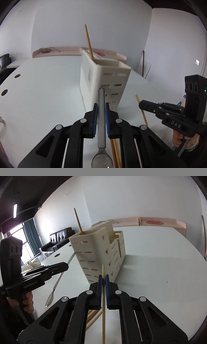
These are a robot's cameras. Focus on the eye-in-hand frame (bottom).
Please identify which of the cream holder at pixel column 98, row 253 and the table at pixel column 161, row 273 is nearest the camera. the cream holder
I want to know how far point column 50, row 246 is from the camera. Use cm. 256.1 cm
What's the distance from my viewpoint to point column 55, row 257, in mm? 520 mm
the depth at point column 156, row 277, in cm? 20.0 cm
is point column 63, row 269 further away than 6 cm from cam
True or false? true
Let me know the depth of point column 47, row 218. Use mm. 2360 mm
